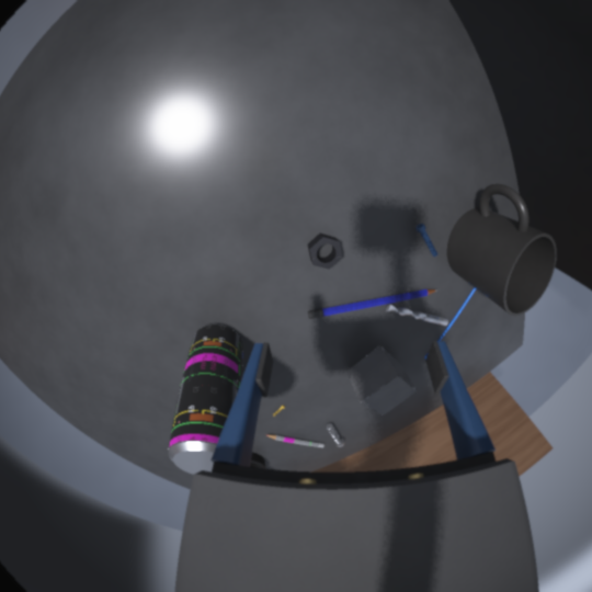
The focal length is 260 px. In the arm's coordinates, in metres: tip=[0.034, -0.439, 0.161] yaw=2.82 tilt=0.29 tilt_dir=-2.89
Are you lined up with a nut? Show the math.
Nut: at (329, 258)
Where the gripper would land: (308, 259)
Gap right in the image ≈ 0.017 m
Gap up in the image ≈ 0.002 m
Image right, in the arm's axes = (cos(yaw), sin(yaw)) = (cos(2.82), sin(2.82)) = (-0.949, 0.316)
Image up, in the arm's axes = (-sin(yaw), cos(yaw)) = (-0.316, -0.949)
Move = gap right × image right + gap up × image up = 0.017 × (-0.949, 0.316) + 0.002 × (-0.316, -0.949) = (-0.017, 0.003) m
Target = tip + move = (0.034, -0.439) + (-0.017, 0.003) = (0.017, -0.436) m
Distance to move = √((-0.017)² + 0.003²) = 0.017 m
Lined up (within 0.02 m)? 0.017 < 0.02, so yes
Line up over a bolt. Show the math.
Bolt: at (427, 238)
Where the gripper would land: (308, 259)
Gap right in the image ≈ 0.114 m
Gap up in the image ≈ 0.015 m
Image right, in the arm's axes = (cos(yaw), sin(yaw)) = (cos(2.82), sin(2.82)) = (-0.949, 0.316)
Image up, in the arm's axes = (-sin(yaw), cos(yaw)) = (-0.316, -0.949)
Move = gap right × image right + gap up × image up = 0.114 × (-0.949, 0.316) + 0.015 × (-0.316, -0.949) = (-0.113, 0.022) m
Target = tip + move = (0.034, -0.439) + (-0.113, 0.022) = (-0.079, -0.417) m
Distance to move = √((-0.113)² + 0.022²) = 0.115 m
Lined up to begin with (within 0.02 m)? 0.115 ≥ 0.02, so no
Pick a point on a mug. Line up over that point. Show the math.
Mug: at (498, 250)
Where the gripper would land: (308, 259)
Gap right in the image ≈ 0.152 m
Gap up in the image ≈ 0.023 m
Image right, in the arm's axes = (cos(yaw), sin(yaw)) = (cos(2.82), sin(2.82)) = (-0.949, 0.316)
Image up, in the arm's axes = (-sin(yaw), cos(yaw)) = (-0.316, -0.949)
Move = gap right × image right + gap up × image up = 0.152 × (-0.949, 0.316) + 0.023 × (-0.316, -0.949) = (-0.152, 0.026) m
Target = tip + move = (0.034, -0.439) + (-0.152, 0.026) = (-0.118, -0.413) m
Distance to move = √((-0.152)² + 0.026²) = 0.154 m
Lined up to begin with (within 0.02 m)? 0.154 ≥ 0.02, so no
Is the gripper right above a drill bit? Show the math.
Drill bit: at (419, 315)
Where the gripper would land: (308, 259)
Gap right in the image ≈ 0.121 m
Gap up in the image ≈ -0.077 m
Image right, in the arm's axes = (cos(yaw), sin(yaw)) = (cos(2.82), sin(2.82)) = (-0.949, 0.316)
Image up, in the arm's axes = (-sin(yaw), cos(yaw)) = (-0.316, -0.949)
Move = gap right × image right + gap up × image up = 0.121 × (-0.949, 0.316) + (-0.077) × (-0.316, -0.949) = (-0.090, 0.111) m
Target = tip + move = (0.034, -0.439) + (-0.090, 0.111) = (-0.056, -0.328) m
Distance to move = √((-0.090)² + 0.111²) = 0.143 m
Lined up (within 0.02 m)? 0.143 ≥ 0.02, so no
